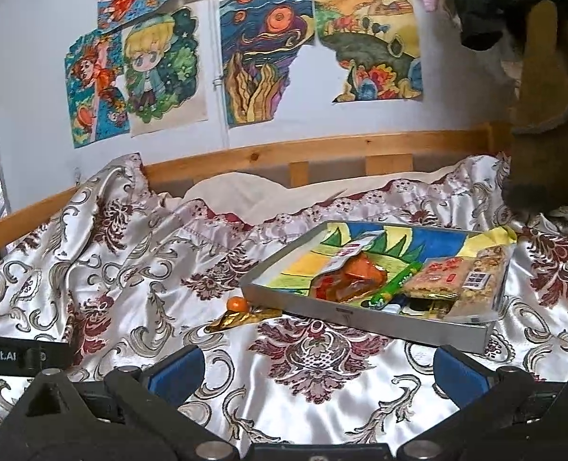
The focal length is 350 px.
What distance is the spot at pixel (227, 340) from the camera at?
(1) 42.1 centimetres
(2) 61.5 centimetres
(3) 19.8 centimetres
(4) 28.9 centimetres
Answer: (1) 42.1 centimetres
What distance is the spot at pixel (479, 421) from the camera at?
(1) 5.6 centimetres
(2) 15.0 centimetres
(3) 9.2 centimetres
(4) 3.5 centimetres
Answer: (1) 5.6 centimetres
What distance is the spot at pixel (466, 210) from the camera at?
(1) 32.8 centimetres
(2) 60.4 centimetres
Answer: (2) 60.4 centimetres
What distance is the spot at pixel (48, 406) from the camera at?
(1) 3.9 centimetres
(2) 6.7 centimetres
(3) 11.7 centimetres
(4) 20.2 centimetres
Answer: (2) 6.7 centimetres
